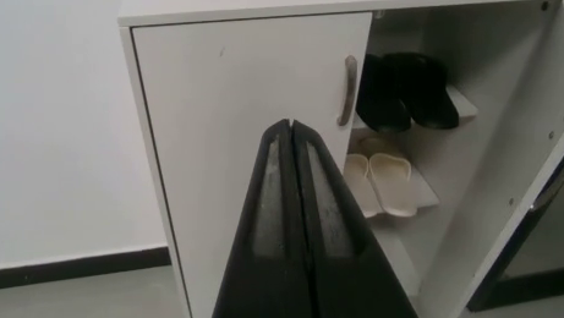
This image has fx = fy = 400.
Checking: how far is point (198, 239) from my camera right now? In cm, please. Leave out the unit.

43.9

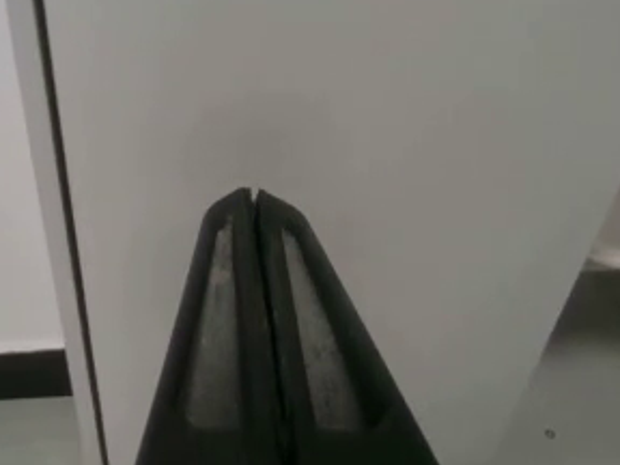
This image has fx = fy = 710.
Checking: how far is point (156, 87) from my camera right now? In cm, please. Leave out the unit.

19.4

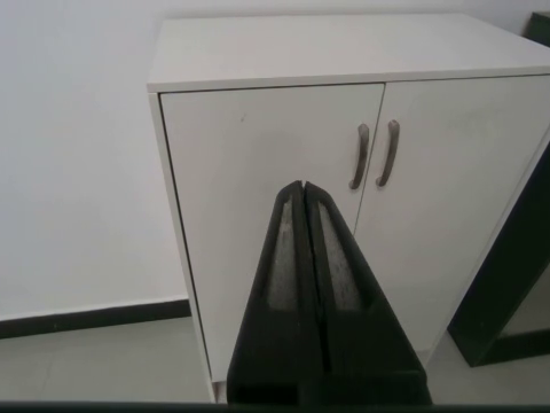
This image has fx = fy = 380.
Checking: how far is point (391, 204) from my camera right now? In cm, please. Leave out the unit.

41.1

